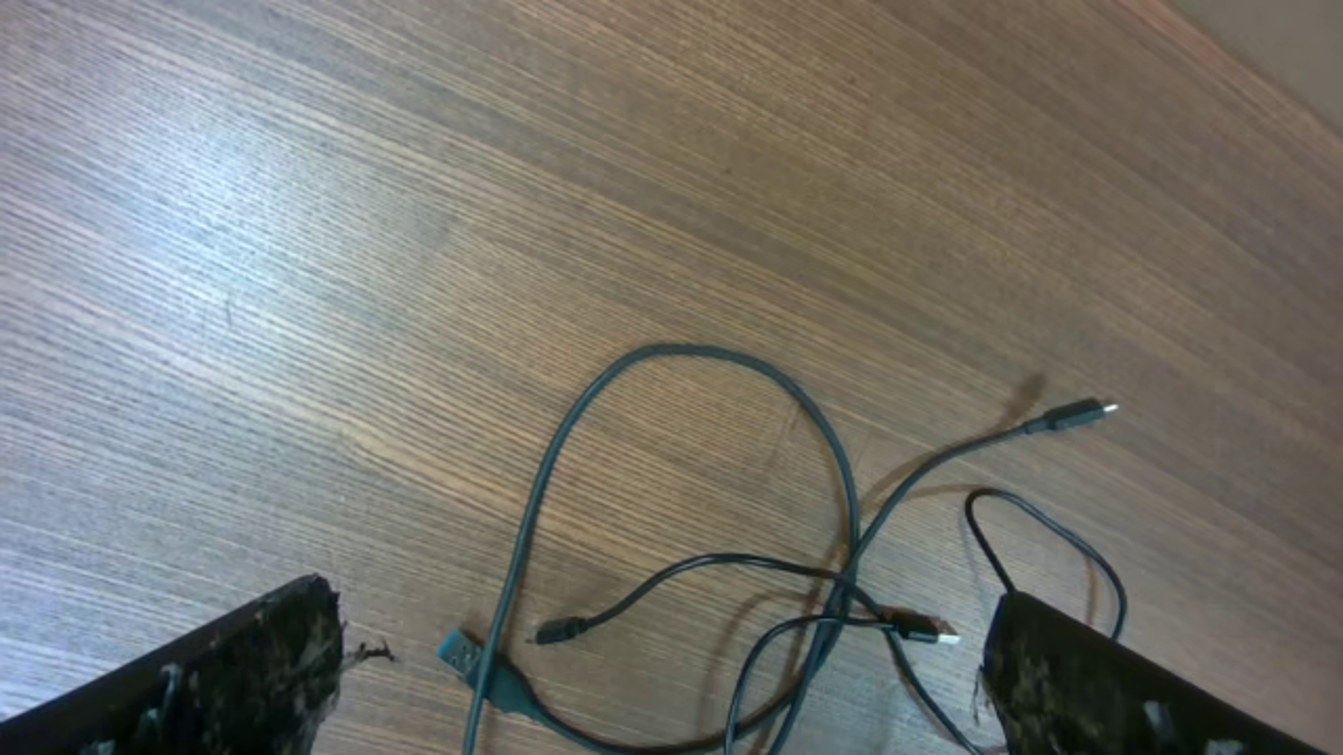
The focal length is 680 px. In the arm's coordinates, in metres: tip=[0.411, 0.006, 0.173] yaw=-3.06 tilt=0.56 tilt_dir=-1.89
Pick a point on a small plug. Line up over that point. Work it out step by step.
Small plug: pixel (1088, 410)
Spot straight below the gripper: (558, 486)
Gap right in the picture: about 0.262 m
Gap up in the picture: about 0.035 m
Picture right, in the arm's axes = (cos(yaw), sin(yaw)) = (cos(-3.06), sin(-3.06)) = (-0.997, -0.082)
Picture up, in the arm's axes = (-sin(yaw), cos(yaw)) = (0.082, -0.997)
Move = gap right * picture right + gap up * picture up = 0.262 * (-0.997, -0.082) + 0.035 * (0.082, -0.997) = (-0.258, -0.056) m
Goal = tip + move = (0.411, 0.006) + (-0.258, -0.056) = (0.153, -0.050) m
Distance to move = sqrt((-0.258)^2 + (-0.056)^2) = 0.264 m
Lined up before the move (within 0.02 m)? 0.264 >= 0.02, so no
